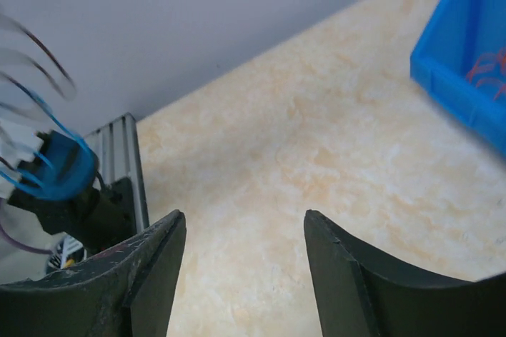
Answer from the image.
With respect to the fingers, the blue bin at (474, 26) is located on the right.
